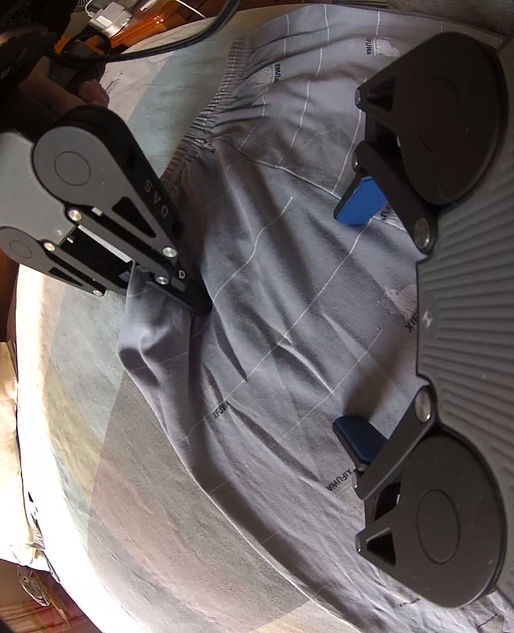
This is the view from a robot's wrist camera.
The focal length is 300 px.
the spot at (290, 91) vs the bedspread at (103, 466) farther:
the bedspread at (103, 466)
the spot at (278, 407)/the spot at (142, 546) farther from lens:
the spot at (142, 546)
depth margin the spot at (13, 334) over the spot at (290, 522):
28.4 centimetres
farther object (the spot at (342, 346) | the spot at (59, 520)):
the spot at (59, 520)
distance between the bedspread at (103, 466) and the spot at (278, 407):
23.5 centimetres
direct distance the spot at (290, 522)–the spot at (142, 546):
20.5 centimetres
